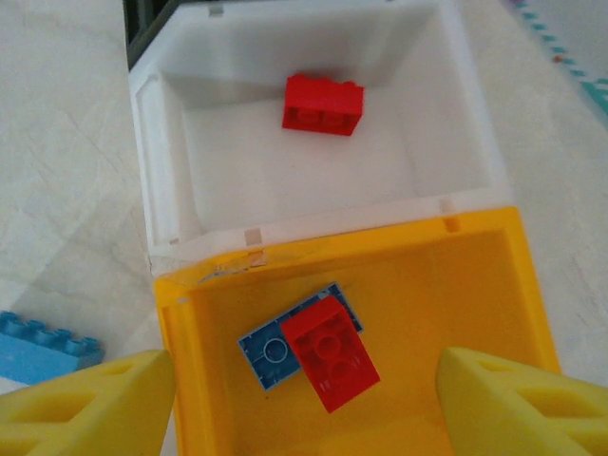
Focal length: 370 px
### Relative to the gripper's fingertips, which is closer, the orange-yellow bin seen at [431, 285] or the red lego seen at [326, 344]?
red lego

### Given that the red lego seen at [326, 344] won't move, must the blue lego seen at [36, 355] go left or right to reach it?
right

### Assess: does a 3.1cm forward motion of the gripper take the fingertips past the blue lego seen at [36, 355]? (yes/no)
No

### Vertically in the frame, which direction is the blue lego seen at [36, 355] from the orange-yellow bin seen at [431, 285]: down or up?
down

